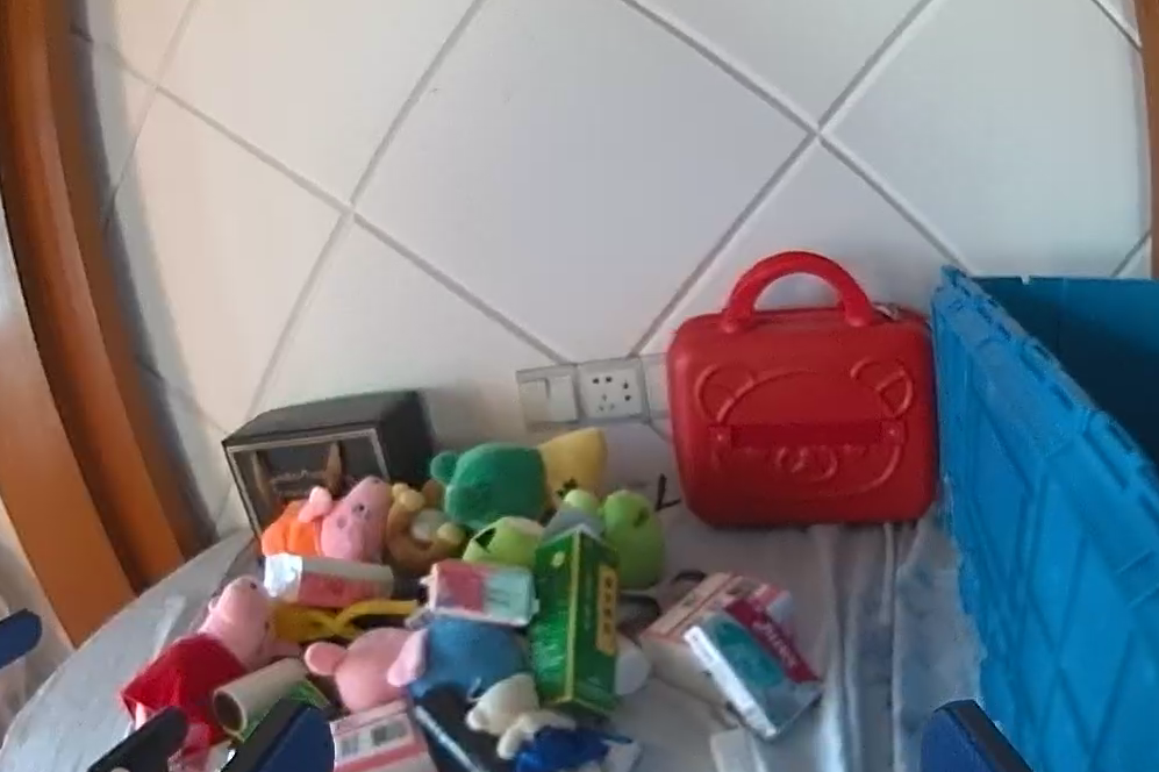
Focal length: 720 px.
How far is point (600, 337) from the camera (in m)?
0.894
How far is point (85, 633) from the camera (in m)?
1.078
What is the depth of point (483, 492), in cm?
72.6
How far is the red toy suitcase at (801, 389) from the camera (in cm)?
78.1
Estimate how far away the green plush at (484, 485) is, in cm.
77.7
